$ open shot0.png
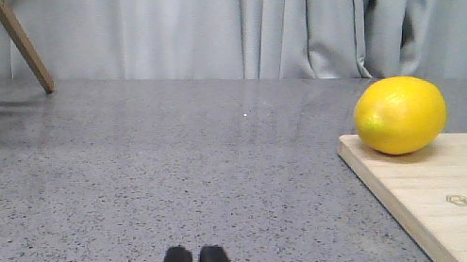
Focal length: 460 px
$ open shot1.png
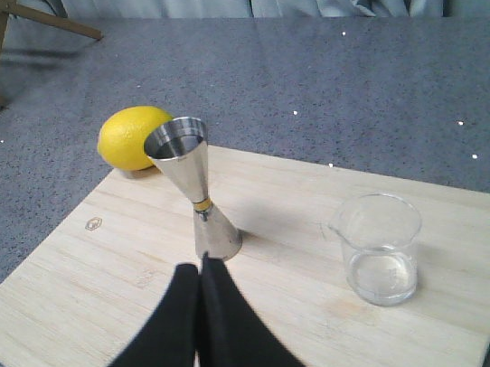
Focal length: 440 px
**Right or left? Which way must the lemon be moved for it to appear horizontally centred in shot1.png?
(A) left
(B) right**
(B) right

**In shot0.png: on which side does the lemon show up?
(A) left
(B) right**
(B) right

